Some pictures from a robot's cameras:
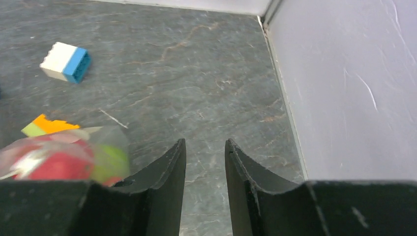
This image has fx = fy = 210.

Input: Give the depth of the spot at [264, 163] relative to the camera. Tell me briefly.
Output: Maybe 0.429 metres.
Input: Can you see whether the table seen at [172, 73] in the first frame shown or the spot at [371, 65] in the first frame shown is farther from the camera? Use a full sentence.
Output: The table seen at [172, 73] in the first frame shown is the farther one.
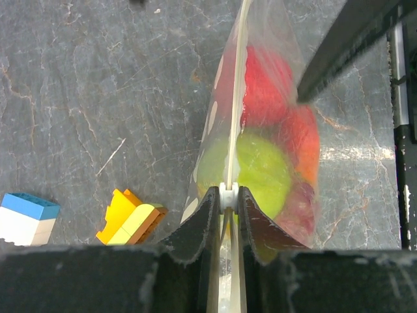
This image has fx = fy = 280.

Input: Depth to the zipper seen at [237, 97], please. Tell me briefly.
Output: It's about 0.138 metres away.
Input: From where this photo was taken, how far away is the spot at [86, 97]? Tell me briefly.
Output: 0.442 metres, roughly.
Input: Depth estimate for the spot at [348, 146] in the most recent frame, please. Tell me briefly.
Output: Somewhere near 0.353 metres.
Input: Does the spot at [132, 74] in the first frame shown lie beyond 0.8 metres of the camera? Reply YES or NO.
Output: NO
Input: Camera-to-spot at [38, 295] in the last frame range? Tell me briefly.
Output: Around 0.033 metres.
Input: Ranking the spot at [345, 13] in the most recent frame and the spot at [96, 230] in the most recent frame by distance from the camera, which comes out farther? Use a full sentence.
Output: The farther one is the spot at [96, 230] in the most recent frame.
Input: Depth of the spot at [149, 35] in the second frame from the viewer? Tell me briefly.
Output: Looks like 0.433 metres.
